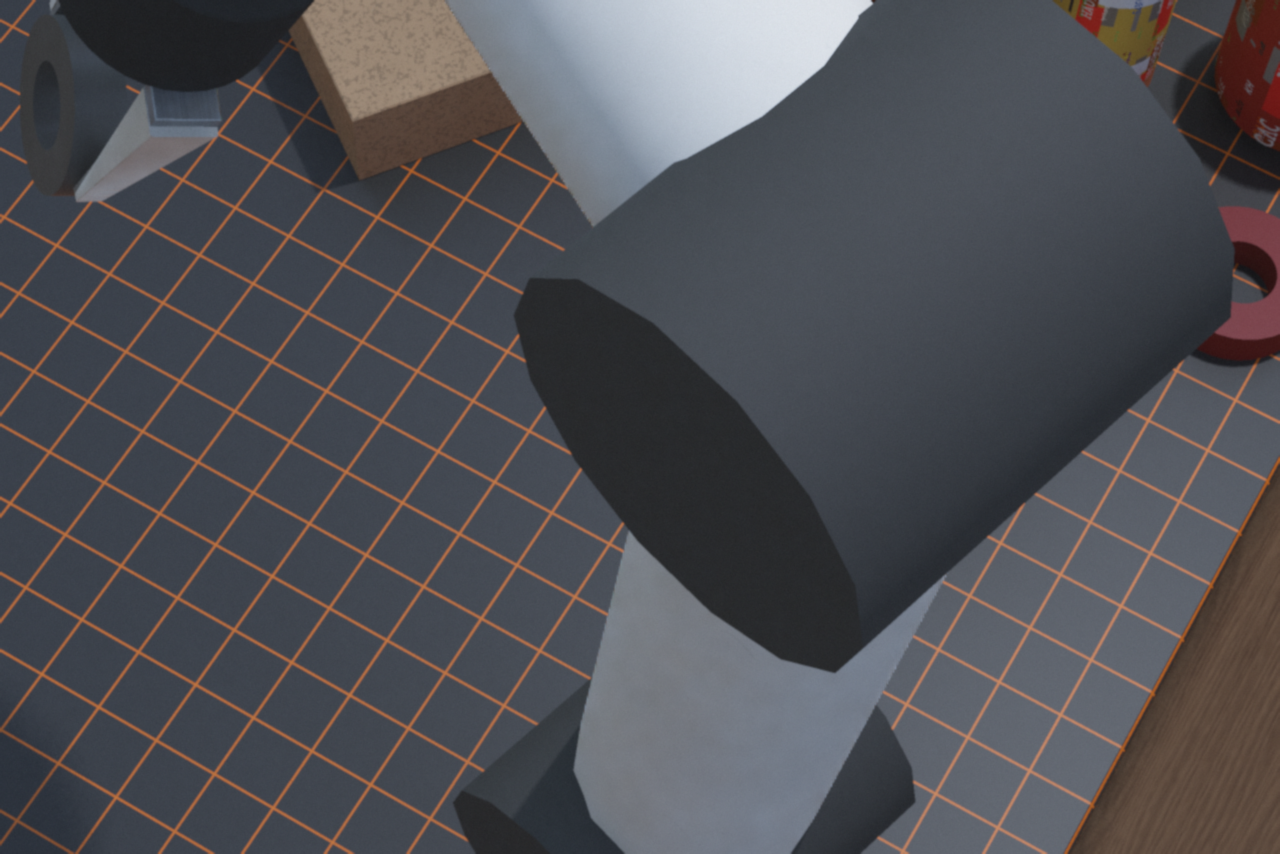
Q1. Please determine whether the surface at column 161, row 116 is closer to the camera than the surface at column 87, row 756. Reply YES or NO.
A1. YES.

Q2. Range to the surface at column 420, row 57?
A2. 1.32 meters.

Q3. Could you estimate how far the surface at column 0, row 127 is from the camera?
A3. The camera is 1.36 meters from the surface at column 0, row 127.

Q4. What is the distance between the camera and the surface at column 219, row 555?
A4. I'd say 1.26 meters.

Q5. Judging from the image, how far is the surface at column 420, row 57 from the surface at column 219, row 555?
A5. Straight line: 0.24 meters.

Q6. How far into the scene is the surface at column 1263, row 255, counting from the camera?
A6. 1.32 meters, roughly.

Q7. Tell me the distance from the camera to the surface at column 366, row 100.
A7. 1.31 meters.

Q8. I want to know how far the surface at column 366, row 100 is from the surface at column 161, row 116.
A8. It comes to 0.36 meters.

